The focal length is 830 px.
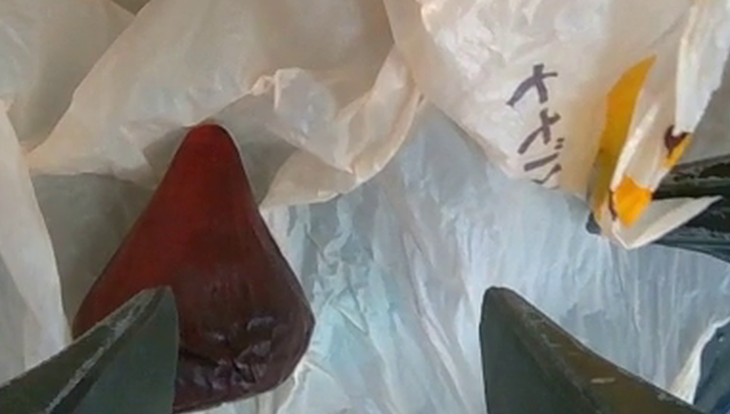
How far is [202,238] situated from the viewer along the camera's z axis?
170mm

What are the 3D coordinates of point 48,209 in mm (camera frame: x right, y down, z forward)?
(-67, 1, 173)

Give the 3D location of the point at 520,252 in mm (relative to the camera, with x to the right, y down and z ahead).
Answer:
(37, 11, 203)

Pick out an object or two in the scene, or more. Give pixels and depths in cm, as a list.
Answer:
- dark red fruit (213, 271): 16.9 cm

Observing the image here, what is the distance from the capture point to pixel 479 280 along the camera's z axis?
0.658 ft

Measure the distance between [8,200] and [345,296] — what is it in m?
0.095

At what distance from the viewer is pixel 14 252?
6.37 inches

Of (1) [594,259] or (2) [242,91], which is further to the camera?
(1) [594,259]

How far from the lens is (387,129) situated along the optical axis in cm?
17.7

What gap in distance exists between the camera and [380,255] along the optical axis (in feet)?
0.725

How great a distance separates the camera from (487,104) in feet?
0.500

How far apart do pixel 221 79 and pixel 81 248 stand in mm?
48

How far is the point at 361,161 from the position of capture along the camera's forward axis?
0.180m

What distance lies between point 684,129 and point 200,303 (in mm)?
96

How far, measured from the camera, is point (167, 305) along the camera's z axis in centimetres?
13.8

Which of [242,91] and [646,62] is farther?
[242,91]

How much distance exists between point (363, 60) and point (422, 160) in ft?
0.084

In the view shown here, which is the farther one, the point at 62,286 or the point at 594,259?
the point at 594,259
